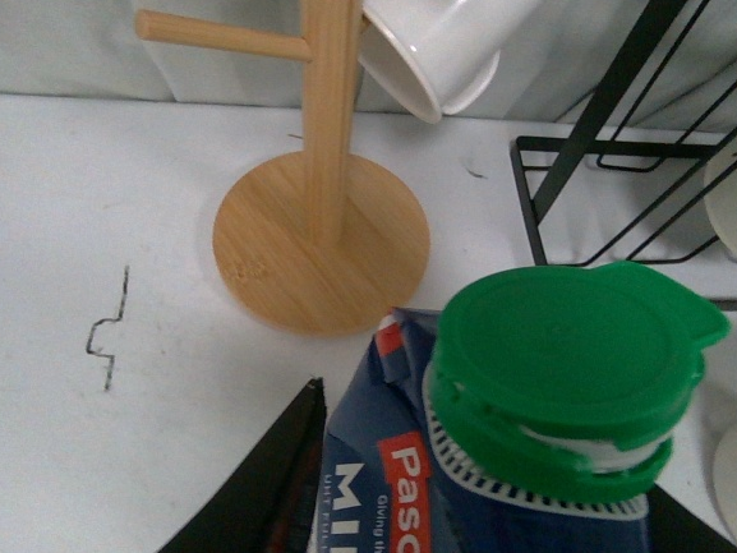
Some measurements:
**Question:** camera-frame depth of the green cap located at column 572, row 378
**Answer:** 5.7 cm

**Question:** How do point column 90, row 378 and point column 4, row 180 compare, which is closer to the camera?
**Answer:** point column 90, row 378

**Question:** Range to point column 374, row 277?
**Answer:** 28.9 cm

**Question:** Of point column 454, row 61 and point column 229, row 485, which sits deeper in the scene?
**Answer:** point column 454, row 61

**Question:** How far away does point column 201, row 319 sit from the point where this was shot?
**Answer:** 28.1 cm

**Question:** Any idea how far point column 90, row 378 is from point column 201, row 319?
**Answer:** 6.2 cm

